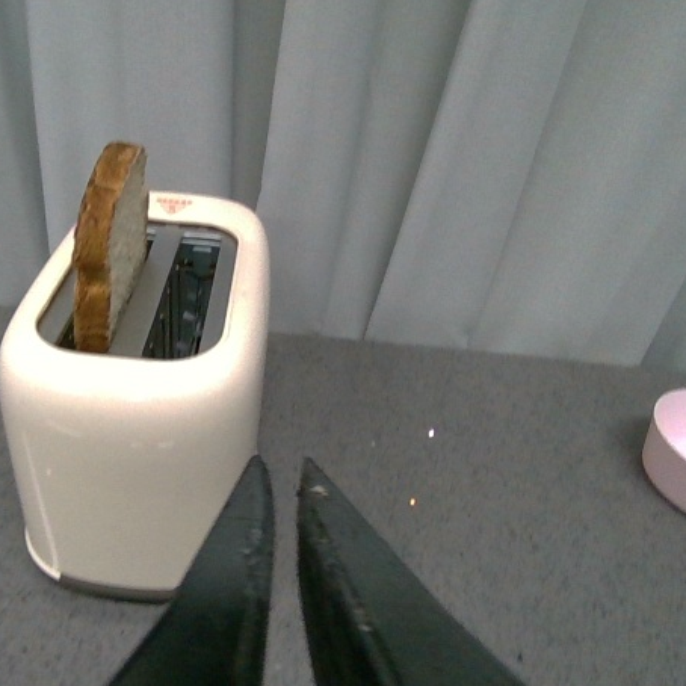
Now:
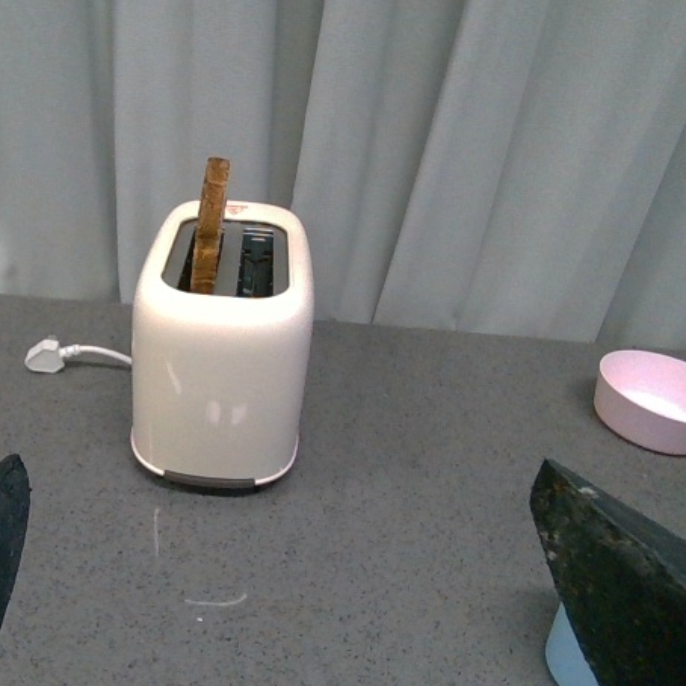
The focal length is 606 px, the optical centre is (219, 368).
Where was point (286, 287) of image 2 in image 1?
[218, 339]
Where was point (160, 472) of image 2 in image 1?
[56, 575]
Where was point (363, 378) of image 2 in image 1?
[346, 418]
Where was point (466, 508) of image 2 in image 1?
[472, 623]
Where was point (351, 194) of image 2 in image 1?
[337, 181]
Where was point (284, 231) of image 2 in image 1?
[235, 240]
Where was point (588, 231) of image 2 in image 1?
[642, 233]
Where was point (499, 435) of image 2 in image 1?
[518, 505]
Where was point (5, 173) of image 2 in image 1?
out of view
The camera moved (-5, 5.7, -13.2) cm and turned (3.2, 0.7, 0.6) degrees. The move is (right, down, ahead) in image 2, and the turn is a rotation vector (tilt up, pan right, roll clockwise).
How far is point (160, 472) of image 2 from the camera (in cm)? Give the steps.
Same point in image 1: (56, 575)
Lens distortion: small
Without the rotation = (56, 575) rotated by (-3.2, -0.7, -0.6) degrees = (47, 616)
Parallax in y = 616 - 472 = 144 px
Pixels from centre = 616 - 368 = 248 px
Depth = (focal length * move down - pixels from centre * move ahead) / parallax = (606 * 5.7 - 248 * (-13.2)) / 144 = (3454.2 - (-3273.6)) / 144 = 6727.8 / 144 = 46.7 cm
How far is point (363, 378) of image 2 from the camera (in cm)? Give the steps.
Same point in image 1: (346, 418)
Lens distortion: small
Without the rotation = (346, 418) rotated by (-3.2, -0.7, -0.6) degrees = (340, 451)
Parallax in y = 451 - 378 = 73 px
Pixels from centre = 451 - 368 = 83 px
Depth = (focal length * move down - pixels from centre * move ahead) / parallax = (606 * 5.7 - 83 * (-13.2)) / 73 = (3454.2 - (-1095.6)) / 73 = 4549.8 / 73 = 62.3 cm
